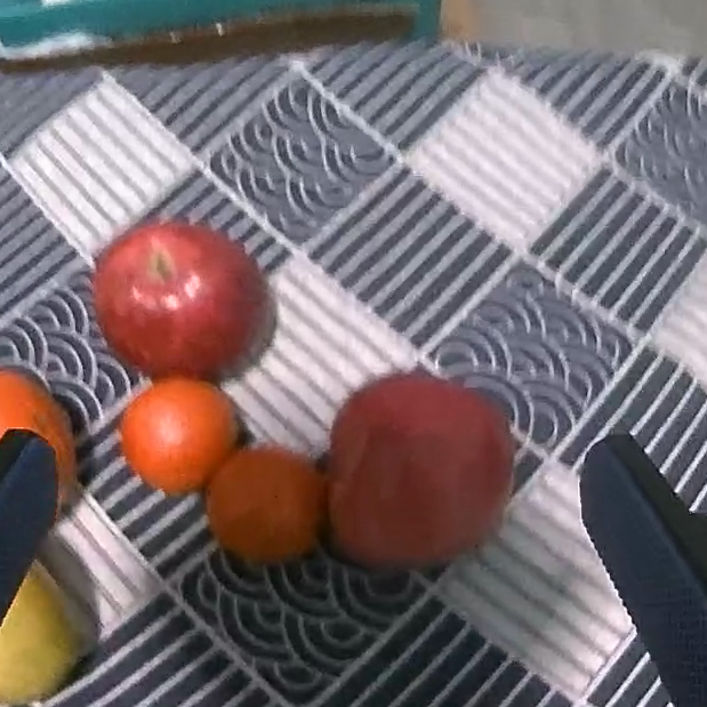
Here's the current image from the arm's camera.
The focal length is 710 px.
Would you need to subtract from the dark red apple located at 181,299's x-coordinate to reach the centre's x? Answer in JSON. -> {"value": "no"}
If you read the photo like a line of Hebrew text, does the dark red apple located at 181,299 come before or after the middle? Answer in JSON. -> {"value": "after"}
